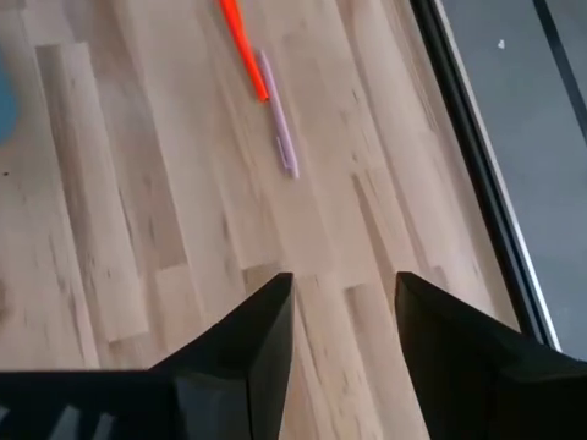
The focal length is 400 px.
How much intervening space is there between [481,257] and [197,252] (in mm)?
311

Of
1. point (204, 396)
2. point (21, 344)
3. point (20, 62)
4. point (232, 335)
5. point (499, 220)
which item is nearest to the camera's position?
point (204, 396)

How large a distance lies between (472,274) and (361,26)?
31.5cm

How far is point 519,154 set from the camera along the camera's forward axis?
5.338 ft

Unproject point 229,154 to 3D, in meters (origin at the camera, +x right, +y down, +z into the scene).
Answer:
(-0.063, -0.065, 0.396)

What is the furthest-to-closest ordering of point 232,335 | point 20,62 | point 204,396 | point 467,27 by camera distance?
point 467,27 → point 20,62 → point 232,335 → point 204,396

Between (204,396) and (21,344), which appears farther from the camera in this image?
(21,344)

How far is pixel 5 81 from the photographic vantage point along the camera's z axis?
1.104 feet

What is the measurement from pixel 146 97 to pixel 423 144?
0.305 metres

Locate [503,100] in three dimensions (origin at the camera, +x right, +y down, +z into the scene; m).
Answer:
(0.898, -0.511, 1.654)

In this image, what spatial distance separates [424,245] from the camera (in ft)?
1.415

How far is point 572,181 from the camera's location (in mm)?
1672

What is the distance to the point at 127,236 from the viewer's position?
362mm

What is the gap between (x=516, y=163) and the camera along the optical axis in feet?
5.299

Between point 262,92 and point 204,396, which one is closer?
point 204,396

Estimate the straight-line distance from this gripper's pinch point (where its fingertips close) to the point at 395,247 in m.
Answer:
0.328

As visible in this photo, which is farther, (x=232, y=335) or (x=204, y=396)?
(x=232, y=335)

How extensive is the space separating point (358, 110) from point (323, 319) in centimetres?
23.0

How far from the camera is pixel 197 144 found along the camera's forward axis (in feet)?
1.284

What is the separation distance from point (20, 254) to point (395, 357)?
0.355m

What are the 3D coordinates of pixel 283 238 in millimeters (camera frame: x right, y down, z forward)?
(-10, 19, 393)

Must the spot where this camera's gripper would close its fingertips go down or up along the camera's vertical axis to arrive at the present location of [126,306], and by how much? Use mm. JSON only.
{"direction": "down", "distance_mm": 56}

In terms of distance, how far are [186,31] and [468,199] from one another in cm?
36.1

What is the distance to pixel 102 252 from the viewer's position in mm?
355

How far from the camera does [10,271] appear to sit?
33.8 centimetres

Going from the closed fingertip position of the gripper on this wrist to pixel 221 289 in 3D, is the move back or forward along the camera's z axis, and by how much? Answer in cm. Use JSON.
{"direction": "forward", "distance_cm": 26.1}

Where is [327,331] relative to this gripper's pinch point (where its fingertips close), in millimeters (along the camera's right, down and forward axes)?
(18, 92, 282)
